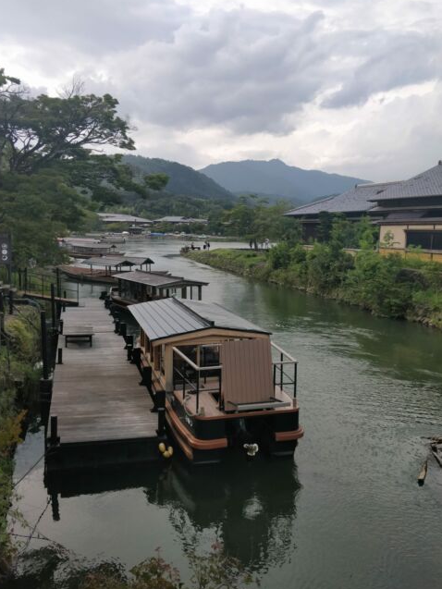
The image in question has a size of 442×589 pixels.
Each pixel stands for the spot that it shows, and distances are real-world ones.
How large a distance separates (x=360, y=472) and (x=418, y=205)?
30.8m

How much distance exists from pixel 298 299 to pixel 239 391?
91.4ft

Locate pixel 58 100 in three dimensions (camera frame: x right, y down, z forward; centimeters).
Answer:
(-822, -984, 2655)

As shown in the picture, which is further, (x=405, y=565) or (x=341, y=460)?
(x=341, y=460)

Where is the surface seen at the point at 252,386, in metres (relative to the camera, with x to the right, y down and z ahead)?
(0.71, 2.06, 11.63)

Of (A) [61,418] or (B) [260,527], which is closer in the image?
(B) [260,527]

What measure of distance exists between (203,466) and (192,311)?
4.82 metres

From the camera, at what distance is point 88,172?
95.1 feet

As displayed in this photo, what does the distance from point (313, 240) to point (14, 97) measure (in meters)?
31.9

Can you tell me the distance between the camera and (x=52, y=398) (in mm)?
13738

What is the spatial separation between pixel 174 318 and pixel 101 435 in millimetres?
4108

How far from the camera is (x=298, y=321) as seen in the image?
29.7 metres

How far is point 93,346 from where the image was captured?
64.8 ft

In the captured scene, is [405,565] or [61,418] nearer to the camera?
[405,565]

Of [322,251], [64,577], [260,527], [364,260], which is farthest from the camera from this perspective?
[322,251]

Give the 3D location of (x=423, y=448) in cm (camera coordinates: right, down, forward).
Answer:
(505, 386, 1300)

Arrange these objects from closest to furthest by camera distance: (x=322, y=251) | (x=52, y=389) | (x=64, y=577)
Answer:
(x=64, y=577) < (x=52, y=389) < (x=322, y=251)

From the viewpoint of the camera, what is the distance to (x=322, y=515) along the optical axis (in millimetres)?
10160

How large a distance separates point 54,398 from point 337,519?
7.74 m

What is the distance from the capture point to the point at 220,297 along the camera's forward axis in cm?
3919

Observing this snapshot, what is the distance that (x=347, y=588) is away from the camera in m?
8.11

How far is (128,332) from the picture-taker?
87.1 feet

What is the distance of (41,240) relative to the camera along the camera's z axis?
2400 centimetres
